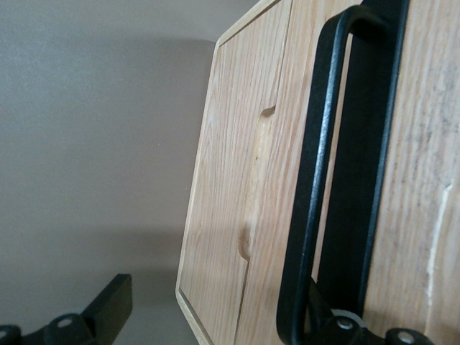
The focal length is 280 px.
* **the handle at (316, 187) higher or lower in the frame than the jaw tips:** higher
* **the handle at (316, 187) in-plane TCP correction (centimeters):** right 4.9, up 5.4
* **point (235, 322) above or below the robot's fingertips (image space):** below
